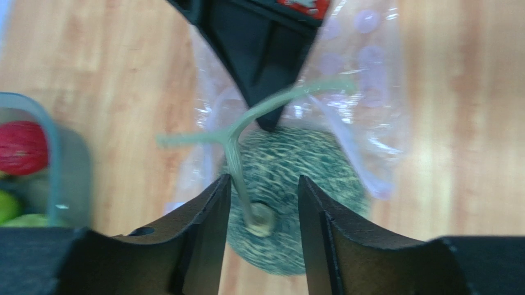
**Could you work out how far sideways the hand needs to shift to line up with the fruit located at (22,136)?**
left by 285 mm

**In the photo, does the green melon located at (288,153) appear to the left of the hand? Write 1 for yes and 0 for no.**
0

